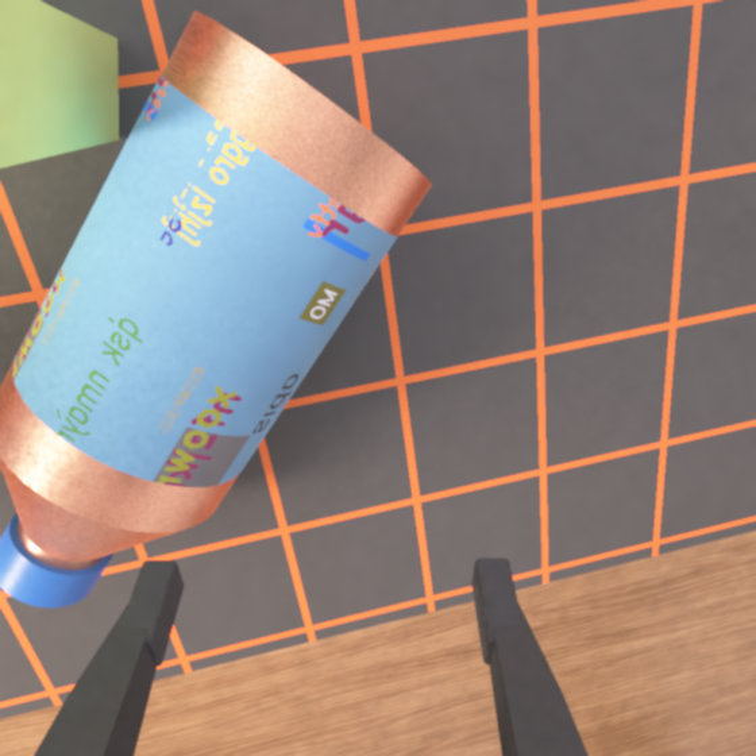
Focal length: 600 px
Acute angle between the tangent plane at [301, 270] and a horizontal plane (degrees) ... 21 deg
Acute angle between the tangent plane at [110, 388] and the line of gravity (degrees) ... 73 deg
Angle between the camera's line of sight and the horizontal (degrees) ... 64 deg
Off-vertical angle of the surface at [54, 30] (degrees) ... 0 deg
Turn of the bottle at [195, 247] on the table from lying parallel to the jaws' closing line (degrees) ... 55 deg
